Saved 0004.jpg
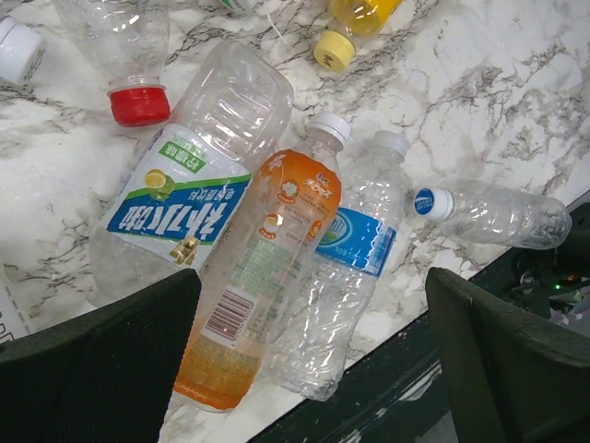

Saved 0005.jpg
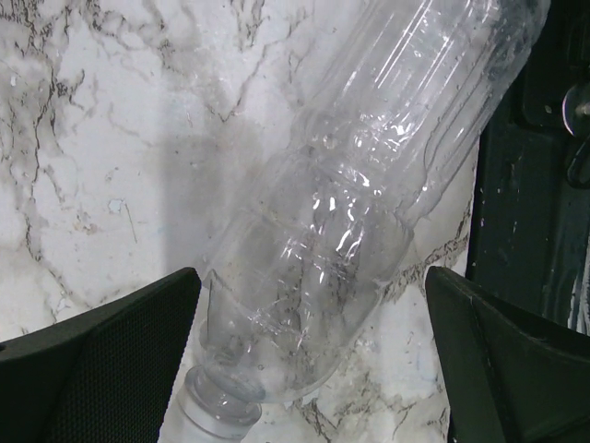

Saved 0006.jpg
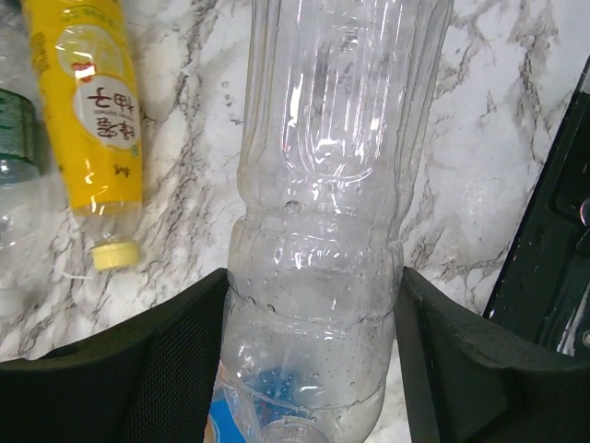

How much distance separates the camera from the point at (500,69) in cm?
33.2 cm.
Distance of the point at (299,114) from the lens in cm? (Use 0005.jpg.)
18.1 cm.
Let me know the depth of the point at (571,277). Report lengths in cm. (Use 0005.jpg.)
19.4 cm.
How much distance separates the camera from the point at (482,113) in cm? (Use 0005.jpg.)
18.4 cm.
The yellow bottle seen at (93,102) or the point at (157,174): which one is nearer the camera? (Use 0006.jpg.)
The yellow bottle seen at (93,102).
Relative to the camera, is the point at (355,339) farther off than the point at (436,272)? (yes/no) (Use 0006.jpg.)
No.
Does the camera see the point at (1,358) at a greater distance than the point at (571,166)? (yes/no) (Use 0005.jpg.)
No.
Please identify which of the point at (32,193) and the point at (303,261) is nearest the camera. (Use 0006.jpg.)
The point at (303,261).
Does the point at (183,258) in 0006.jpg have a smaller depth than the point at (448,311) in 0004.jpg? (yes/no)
No.
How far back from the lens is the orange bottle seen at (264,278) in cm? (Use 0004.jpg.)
26.4 cm.
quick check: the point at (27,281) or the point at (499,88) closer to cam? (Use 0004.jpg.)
The point at (27,281).
